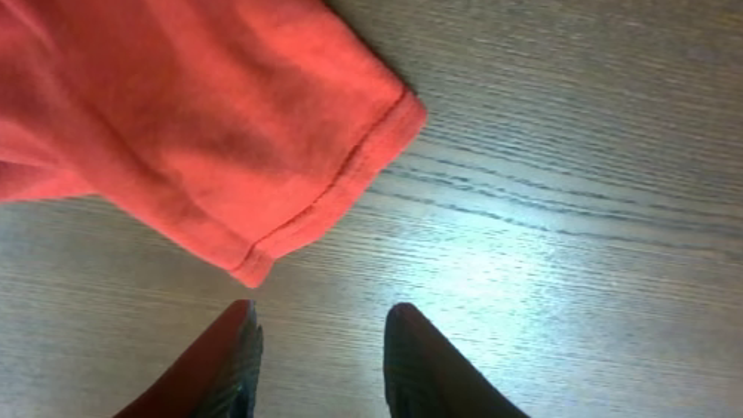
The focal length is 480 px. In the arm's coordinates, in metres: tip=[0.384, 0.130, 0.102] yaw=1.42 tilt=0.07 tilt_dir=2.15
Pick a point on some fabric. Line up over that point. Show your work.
Fabric: pixel (103, 52)
Going straight down, the gripper lands at: (309, 138)
Gap right in the picture ≈ -0.074 m
Gap up in the picture ≈ 0.036 m
Picture right, in the arm's axes = (cos(yaw), sin(yaw)) = (cos(1.42), sin(1.42)) = (0.150, 0.989)
Picture up, in the arm's axes = (-sin(yaw), cos(yaw)) = (-0.989, 0.150)
Move = gap right × picture right + gap up × picture up = -0.074 × (0.150, 0.989) + 0.036 × (-0.989, 0.150) = (-0.047, -0.068) m
Target = tip + move = (0.384, 0.130) + (-0.047, -0.068) = (0.337, 0.062) m
Distance to move = √((-0.047)² + (-0.068)²) = 0.083 m
Lined up before moving (within 0.02 m)? 0.083 ≥ 0.02, so no
